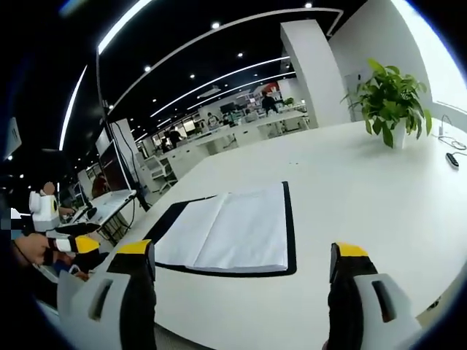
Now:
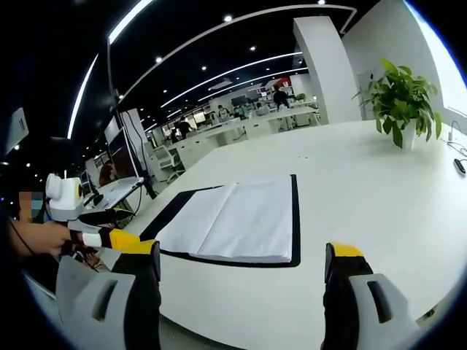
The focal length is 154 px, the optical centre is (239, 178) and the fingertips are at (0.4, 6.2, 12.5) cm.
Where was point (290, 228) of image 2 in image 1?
[284, 236]
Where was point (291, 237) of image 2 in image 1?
[286, 245]
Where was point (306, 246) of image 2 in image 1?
[302, 254]
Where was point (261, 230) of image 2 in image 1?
[256, 239]
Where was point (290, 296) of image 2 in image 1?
[288, 303]
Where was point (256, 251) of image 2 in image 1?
[252, 261]
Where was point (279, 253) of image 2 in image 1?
[274, 262]
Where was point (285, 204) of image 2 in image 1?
[278, 212]
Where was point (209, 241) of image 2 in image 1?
[204, 253]
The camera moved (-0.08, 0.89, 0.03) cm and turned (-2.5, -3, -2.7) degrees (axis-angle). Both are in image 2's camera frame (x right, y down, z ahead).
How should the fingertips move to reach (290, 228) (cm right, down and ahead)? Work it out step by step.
Match in image 1: (284, 236)
Lens distortion: small
With the camera's turn undone = (284, 236) rotated by (2.5, 3, 2.7) degrees = (289, 232)
Parallax in y = 232 - 228 = 4 px, too small to triangulate
Depth by eye ~ 27.2 cm
Right of the camera ~ 9.6 cm
Down from the camera ~ 9.6 cm
From the fingertips = (right, down, depth) - fingertips = (9.6, 9.6, 27.2) - (0.4, 6.2, 12.5) = (9.2, 3.4, 14.7) cm
Would closing now pinch that exact spot? no
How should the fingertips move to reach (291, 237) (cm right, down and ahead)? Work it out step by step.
Match in image 1: (286, 245)
Lens distortion: small
With the camera's turn undone = (286, 245) rotated by (2.5, 3, 2.7) degrees = (291, 241)
Parallax in y = 241 - 237 = 4 px, too small to triangulate
Depth by eye ~ 25.8 cm
Right of the camera ~ 9.5 cm
Down from the camera ~ 10.9 cm
From the fingertips = (right, down, depth) - fingertips = (9.5, 10.9, 25.8) - (0.4, 6.2, 12.5) = (9.1, 4.7, 13.3) cm
Would closing now pinch that exact spot? no
